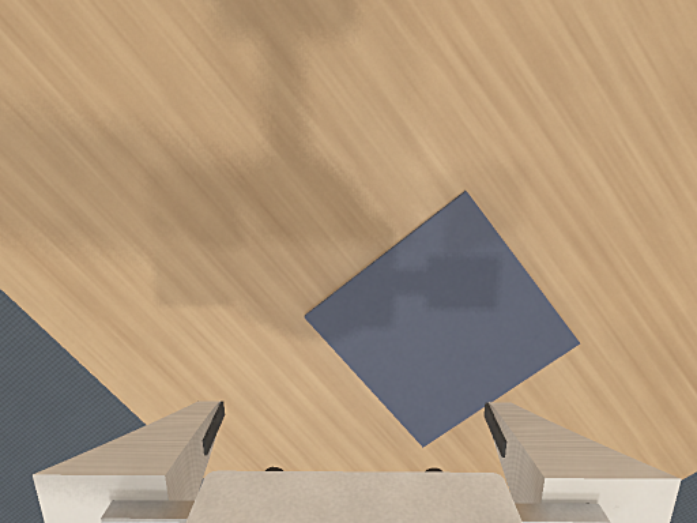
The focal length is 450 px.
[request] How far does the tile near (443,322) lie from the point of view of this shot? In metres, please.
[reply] 0.220 meters
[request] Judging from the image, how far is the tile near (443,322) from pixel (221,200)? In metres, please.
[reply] 0.120 meters
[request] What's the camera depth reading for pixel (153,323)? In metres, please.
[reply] 0.225 meters
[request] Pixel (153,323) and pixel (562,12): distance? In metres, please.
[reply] 0.232 meters
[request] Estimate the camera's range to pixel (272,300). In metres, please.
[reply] 0.221 meters
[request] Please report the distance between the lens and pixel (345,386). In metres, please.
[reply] 0.234 meters
